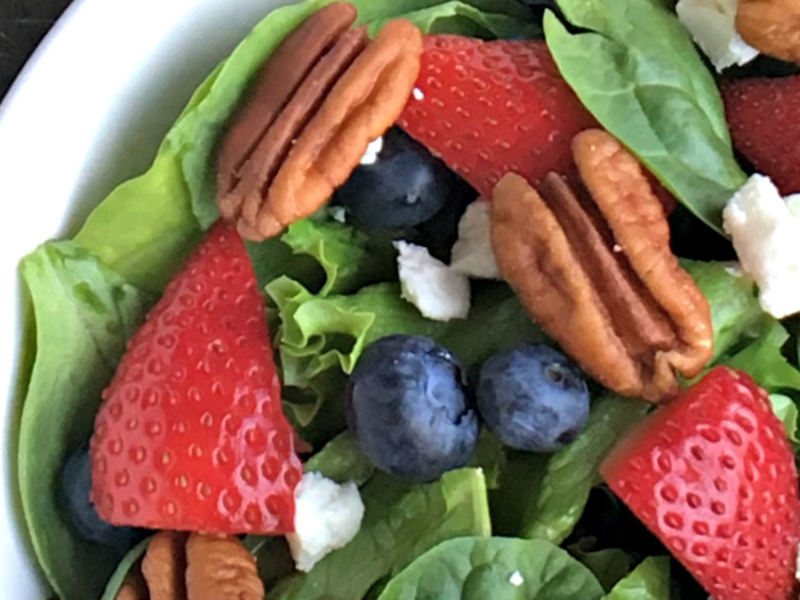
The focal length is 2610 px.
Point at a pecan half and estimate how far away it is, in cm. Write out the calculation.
Location: (603, 269)
Edges: (547, 178), (677, 389)
Span in the image = √((677 − 547)² + (389 − 178)²) = 248 px
True span ≈ 2.7 cm
Depth = focal length × true span / span in the image = 2610 × 2.7 / 248 = 28.4 cm
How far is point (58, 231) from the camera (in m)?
0.300
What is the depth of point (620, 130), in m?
0.287
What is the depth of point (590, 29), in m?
0.291
